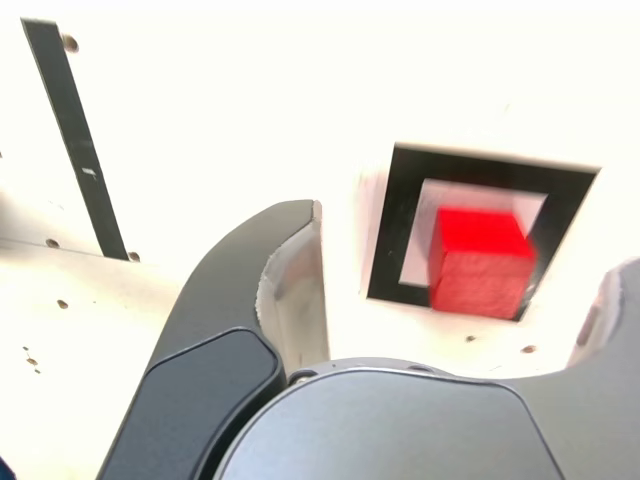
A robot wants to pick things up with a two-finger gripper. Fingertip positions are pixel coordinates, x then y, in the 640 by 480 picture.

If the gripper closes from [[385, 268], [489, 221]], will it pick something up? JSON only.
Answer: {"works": false, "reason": "finger_hits_object"}

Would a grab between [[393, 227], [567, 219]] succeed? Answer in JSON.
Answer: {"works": true}

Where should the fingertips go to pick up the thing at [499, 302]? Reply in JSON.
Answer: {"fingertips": [[393, 242], [554, 255]]}

